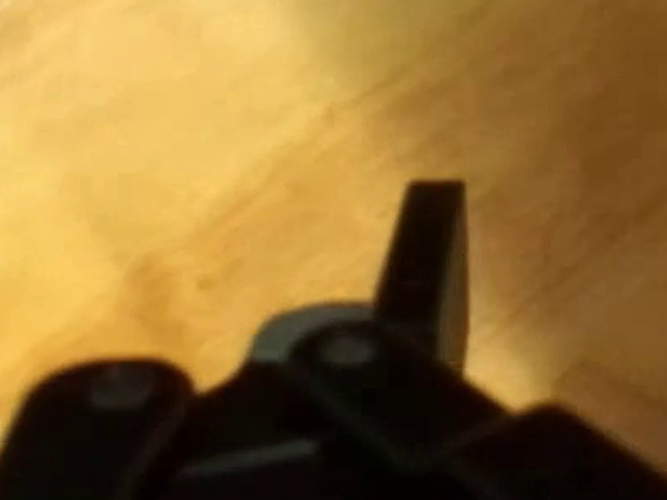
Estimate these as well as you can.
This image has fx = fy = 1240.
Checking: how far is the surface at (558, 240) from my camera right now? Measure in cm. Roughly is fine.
28 cm.
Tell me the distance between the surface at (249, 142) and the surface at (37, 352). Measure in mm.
80 mm.
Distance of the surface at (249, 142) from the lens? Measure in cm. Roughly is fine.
30 cm.
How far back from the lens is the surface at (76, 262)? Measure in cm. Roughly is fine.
33 cm.
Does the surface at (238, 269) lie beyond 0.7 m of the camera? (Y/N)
N.
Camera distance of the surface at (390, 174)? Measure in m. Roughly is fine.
0.29 m.
